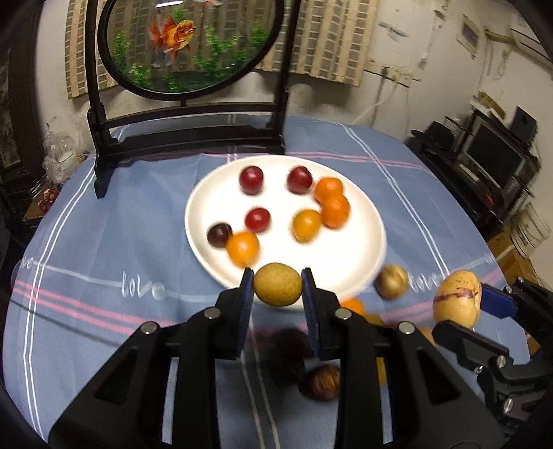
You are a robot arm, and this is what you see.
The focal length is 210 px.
closer one? the white plate at x=363, y=255 / the small yellow fruit at x=277, y=283 Answer: the small yellow fruit
What's the length of the vector from point x=415, y=234 to the white plate at x=363, y=255 in centimetres? Answer: 13.2 cm
Please tell me the depth of the blue-clothed counter at x=103, y=241 as seen from the camera. [centimetres] Answer: 21.8 cm
What depth would a depth sensor at the camera report for point x=231, y=148 in centimetres? Answer: 40.9 cm
Point x=154, y=91 is how far from the camera in centimetres? Answer: 25.8 cm
What distance separates point x=122, y=145 from the camera in centimetres? Answer: 30.5 cm
Point x=415, y=234 or point x=396, y=149: which one is farther away from the camera? Answer: point x=396, y=149
the depth at point x=339, y=210 in centimetres? Answer: 26.2 cm
